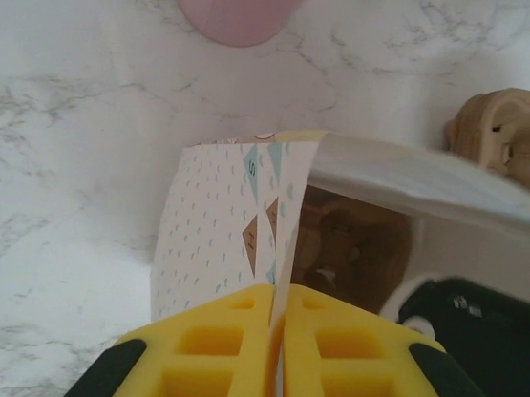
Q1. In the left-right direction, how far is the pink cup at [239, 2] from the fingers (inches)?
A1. Left 1.0 inches

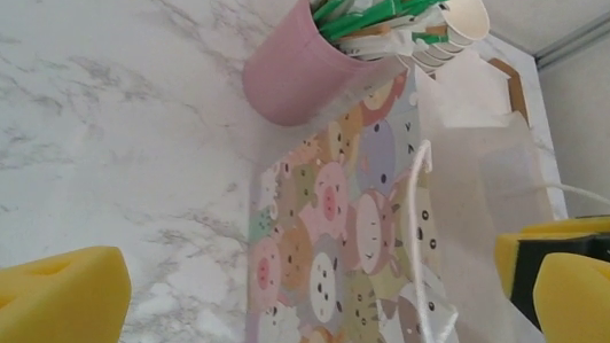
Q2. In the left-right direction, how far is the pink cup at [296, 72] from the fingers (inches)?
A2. Left 1.6 inches

